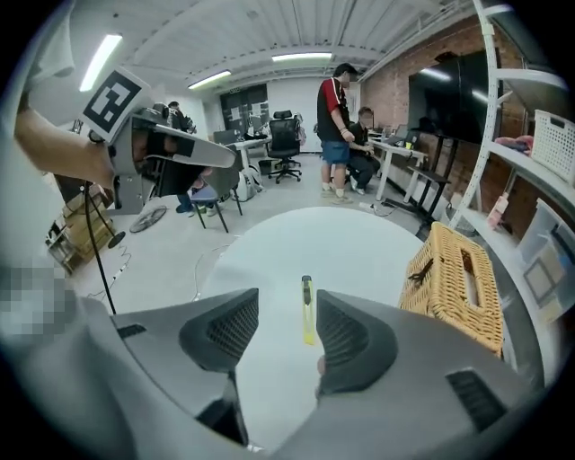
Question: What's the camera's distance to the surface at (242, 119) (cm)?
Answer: 422 cm

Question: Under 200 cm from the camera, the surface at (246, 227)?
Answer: yes

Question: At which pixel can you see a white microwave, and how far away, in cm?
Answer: This image doesn't seem to have a white microwave in it.

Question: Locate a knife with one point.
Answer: (307, 309)

